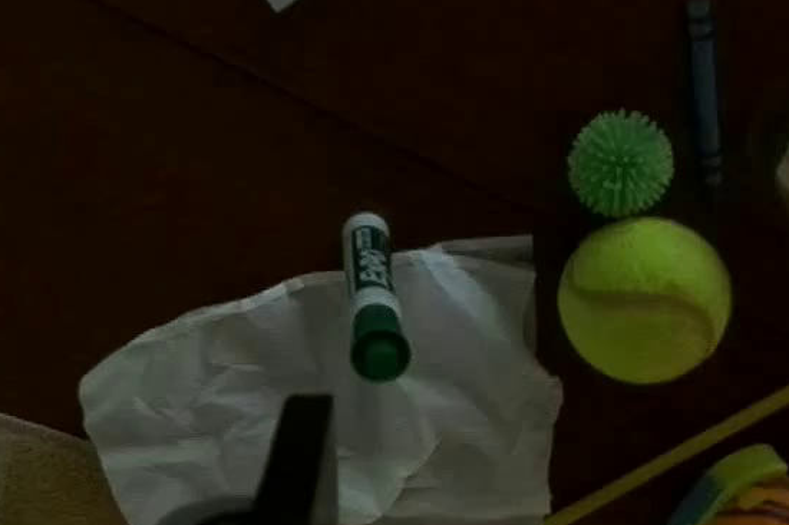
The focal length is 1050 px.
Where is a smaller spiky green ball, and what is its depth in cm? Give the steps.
Position in the image: (620, 162)
Endpoints: (567, 169), (673, 158)
Size in pixels = √((673 - 567)² + (169 - 158)²) = 107 px
Actual size ≈ 4.0 cm
Distance from the camera = focal length × actual size / size in pixels = 1050 × 4.0 / 107 = 39.3 cm
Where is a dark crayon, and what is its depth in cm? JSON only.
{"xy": [703, 88], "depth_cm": 40.2}
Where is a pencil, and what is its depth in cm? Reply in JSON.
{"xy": [700, 443], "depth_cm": 46.6}
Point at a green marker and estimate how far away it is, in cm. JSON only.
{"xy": [370, 290], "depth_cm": 34.0}
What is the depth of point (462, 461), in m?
0.435
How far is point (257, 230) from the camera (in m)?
0.416
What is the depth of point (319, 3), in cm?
38.5
